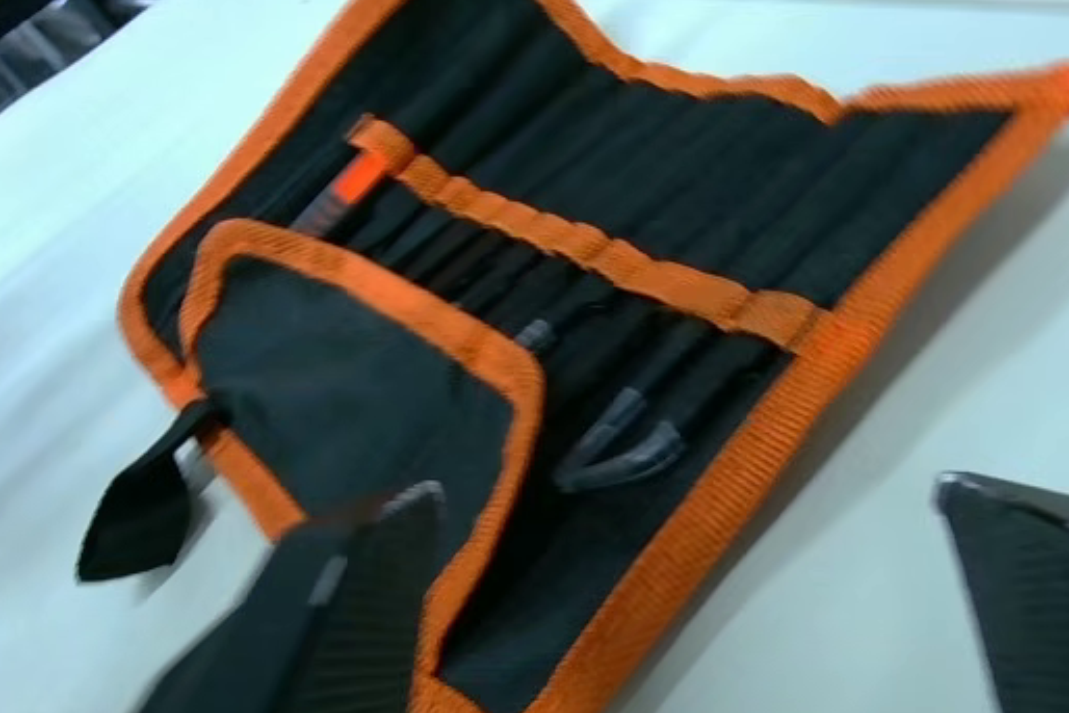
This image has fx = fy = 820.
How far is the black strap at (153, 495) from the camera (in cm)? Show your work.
Physical span ≈ 4.9 cm
Opposite edges: (118, 577), (194, 401)
Span in the image = √((194 - 118)² + (577 - 401)²) = 192 px
Distance from the camera = focal length · physical span / span in the image = 820 · 4.9 / 192 = 20.9 cm
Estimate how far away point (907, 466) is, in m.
0.129
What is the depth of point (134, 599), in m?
0.193
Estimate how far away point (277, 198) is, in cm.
23.3
